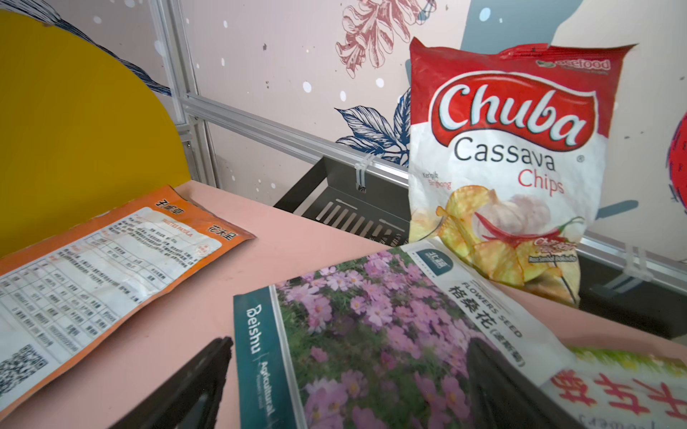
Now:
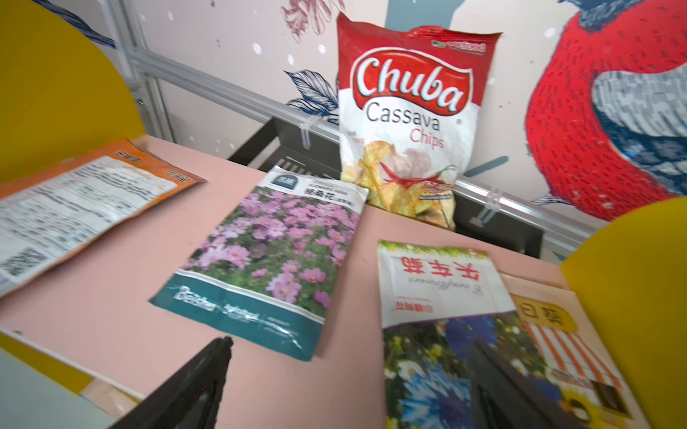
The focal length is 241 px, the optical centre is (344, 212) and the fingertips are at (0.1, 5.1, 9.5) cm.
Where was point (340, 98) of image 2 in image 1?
[411, 134]
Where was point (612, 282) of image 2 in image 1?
out of view
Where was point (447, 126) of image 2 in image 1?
[564, 164]
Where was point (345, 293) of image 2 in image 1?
out of view
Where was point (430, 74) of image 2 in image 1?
[540, 101]
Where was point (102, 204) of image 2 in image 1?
[132, 274]
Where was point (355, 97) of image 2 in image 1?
[436, 132]
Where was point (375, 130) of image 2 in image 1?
[466, 171]
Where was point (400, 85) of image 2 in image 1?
[501, 116]
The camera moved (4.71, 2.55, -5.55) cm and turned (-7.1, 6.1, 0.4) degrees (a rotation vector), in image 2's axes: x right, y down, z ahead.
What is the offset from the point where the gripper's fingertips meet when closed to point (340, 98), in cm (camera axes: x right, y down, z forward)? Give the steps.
Match in image 1: (411, 134)
Lens distortion: small
Without the rotation = (411, 134) rotated by (7.1, -6.1, -0.4) degrees = (386, 101)
Shift in x = 386 - 340 = 46 px
Pixels from centre = 386 - 344 = 42 px
Depth = (focal length * move right - pixels from centre * move ahead) / shift = (241 * 4.71 - 42 * (-5.55)) / 46 = (1135.11 - (-233.1)) / 46 = 1368.21 / 46 = 29.7 cm
Right of the camera ≈ -0.5 cm
Down from the camera ≈ -13.1 cm
From the fingertips = (right, down, depth) - fingertips = (-0.5, -13.1, 29.7) - (0.1, 5.1, 9.5) = (-0.6, -18.2, 20.2) cm
Is that point where the fingertips would close? no
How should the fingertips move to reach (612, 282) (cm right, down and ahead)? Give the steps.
Match in image 1: out of view, so can't triangulate
Estimated depth ≈ 18.6 cm
Right of the camera ≈ 20.7 cm
Down from the camera ≈ 5.1 cm
From the fingertips = (right, down, depth) - fingertips = (20.7, 5.1, 18.6) - (0.1, 5.1, 9.5) = (20.6, 0.0, 9.1) cm
Is that point where the fingertips would close? no
